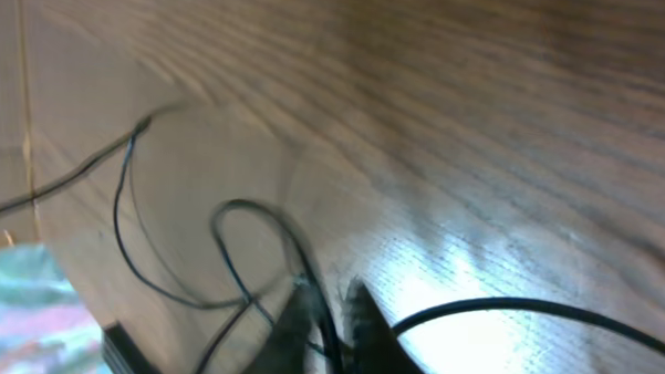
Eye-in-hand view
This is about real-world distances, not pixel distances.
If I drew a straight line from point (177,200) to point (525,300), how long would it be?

31.3cm

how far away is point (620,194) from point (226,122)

25.7cm

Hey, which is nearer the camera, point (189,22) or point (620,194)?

Point (620,194)

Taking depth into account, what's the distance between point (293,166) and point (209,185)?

10.7cm

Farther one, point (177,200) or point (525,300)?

Point (177,200)

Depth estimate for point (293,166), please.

25.5cm

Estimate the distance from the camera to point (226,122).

29.2cm

